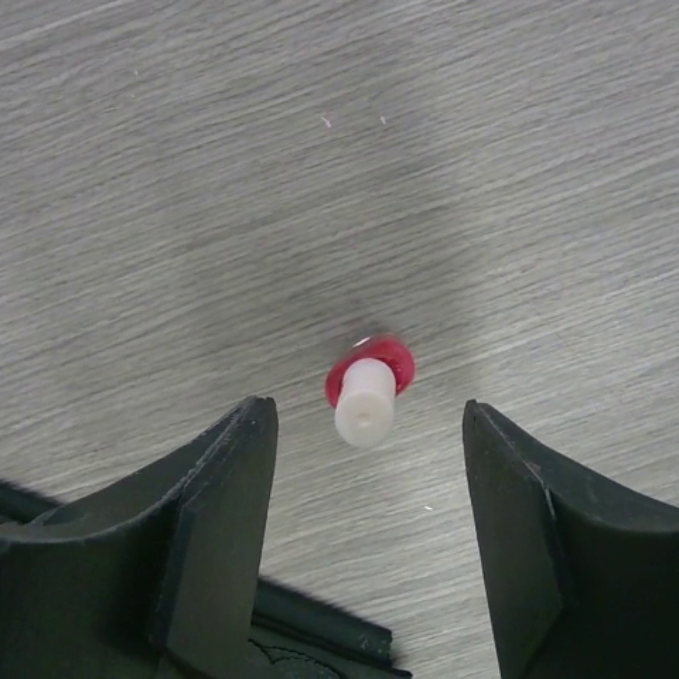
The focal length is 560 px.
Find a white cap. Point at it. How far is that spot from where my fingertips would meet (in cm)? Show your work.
Where the fingertips would meet: pixel (369, 410), depth ≈ 14.9 cm
White cap: pixel (362, 418), depth ≈ 13.4 cm
Forward = object depth - fingertip depth = 13.4 - 14.9 = -1.5 cm
Right of the fingertips ≈ -0.1 cm
Down from the fingertips ≈ 0.0 cm
Straight-line distance = √(forward² + right² + down²) = √((-1.5)² + (-0.1)² + 0.0²) = 1.5 cm
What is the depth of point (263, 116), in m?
0.207
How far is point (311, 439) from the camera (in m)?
0.223
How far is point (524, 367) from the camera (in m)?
0.219
